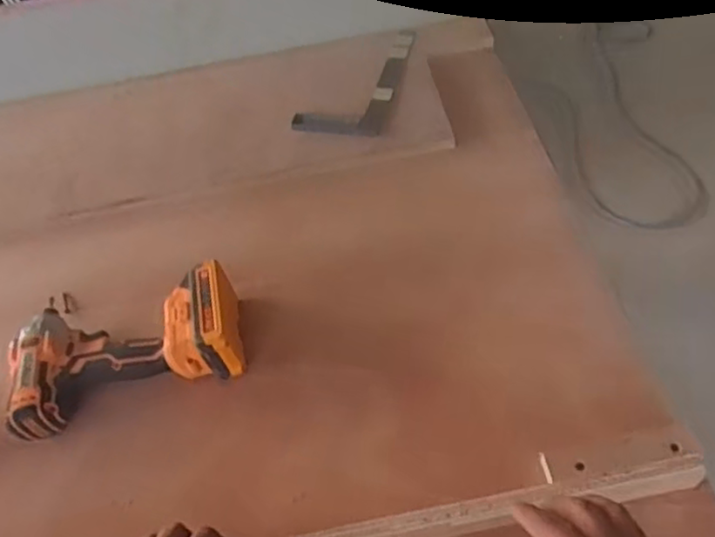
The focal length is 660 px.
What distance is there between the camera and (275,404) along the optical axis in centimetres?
68.9

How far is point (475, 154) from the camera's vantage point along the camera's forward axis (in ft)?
2.78

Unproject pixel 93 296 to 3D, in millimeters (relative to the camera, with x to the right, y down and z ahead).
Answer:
(-319, 34, 821)

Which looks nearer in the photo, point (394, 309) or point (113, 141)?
point (394, 309)

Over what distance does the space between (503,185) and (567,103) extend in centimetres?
161.1

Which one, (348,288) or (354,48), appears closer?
(348,288)

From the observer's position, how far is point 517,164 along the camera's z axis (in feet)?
2.69

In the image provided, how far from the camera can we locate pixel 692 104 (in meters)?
2.10

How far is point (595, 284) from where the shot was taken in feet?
2.27

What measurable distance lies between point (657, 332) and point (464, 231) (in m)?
1.12

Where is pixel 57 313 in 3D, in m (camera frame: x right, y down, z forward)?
(-0.341, 0.051, 0.775)

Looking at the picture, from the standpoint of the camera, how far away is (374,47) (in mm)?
1021

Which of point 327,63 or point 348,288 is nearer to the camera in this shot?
point 348,288

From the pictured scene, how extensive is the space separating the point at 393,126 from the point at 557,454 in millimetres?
500

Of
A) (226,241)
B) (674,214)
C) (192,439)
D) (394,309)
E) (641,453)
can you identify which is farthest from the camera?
(674,214)

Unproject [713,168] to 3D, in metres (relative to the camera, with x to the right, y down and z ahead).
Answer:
(1.086, -0.304, 1.968)

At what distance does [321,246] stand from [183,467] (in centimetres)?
30.3

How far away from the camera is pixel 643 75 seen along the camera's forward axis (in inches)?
87.91

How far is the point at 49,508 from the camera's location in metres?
0.64

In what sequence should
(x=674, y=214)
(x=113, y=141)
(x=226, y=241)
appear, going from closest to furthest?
(x=226, y=241), (x=113, y=141), (x=674, y=214)

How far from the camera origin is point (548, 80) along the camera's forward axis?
2.32 meters

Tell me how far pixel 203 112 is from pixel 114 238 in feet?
0.77

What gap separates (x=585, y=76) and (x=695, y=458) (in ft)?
6.58
